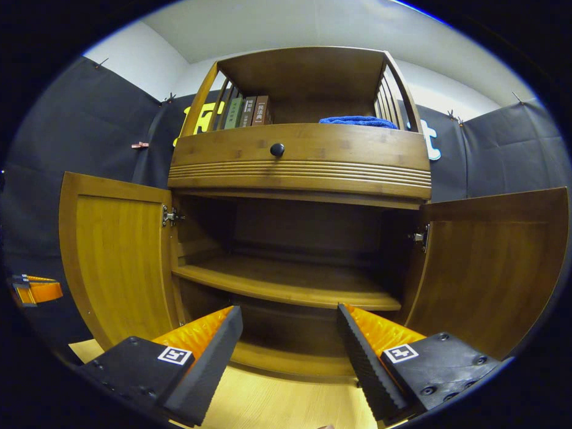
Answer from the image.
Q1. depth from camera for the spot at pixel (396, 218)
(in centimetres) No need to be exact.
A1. 45 centimetres

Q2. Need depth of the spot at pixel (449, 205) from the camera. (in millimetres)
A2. 208 millimetres

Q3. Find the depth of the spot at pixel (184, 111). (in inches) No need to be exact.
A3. 34 inches

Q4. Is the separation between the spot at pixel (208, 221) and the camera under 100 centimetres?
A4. yes

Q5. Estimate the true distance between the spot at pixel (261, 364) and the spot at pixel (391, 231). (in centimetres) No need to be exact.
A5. 58 centimetres

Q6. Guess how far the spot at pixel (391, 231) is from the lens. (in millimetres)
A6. 496 millimetres

